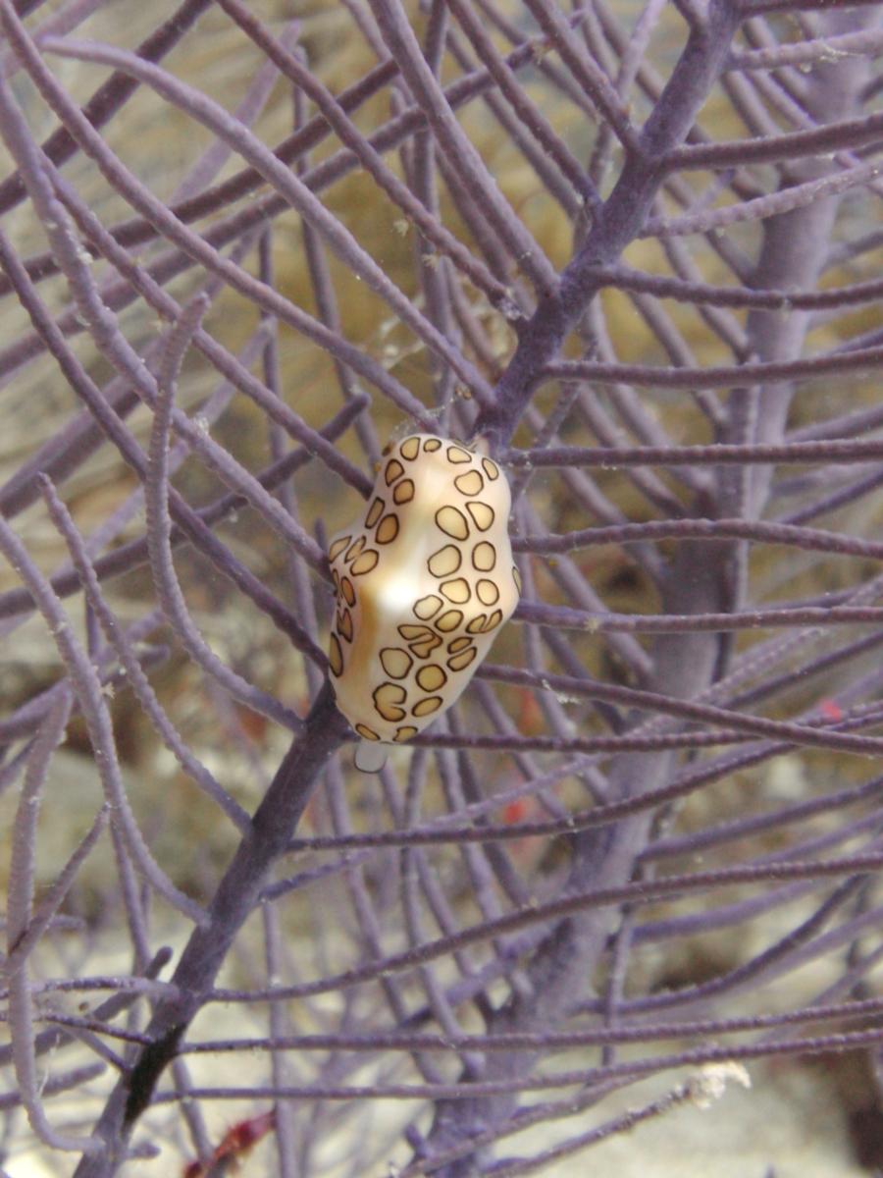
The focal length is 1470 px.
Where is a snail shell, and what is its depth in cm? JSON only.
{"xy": [418, 587], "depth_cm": 11.8}
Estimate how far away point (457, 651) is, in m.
0.121
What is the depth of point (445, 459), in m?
0.118
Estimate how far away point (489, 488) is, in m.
0.119
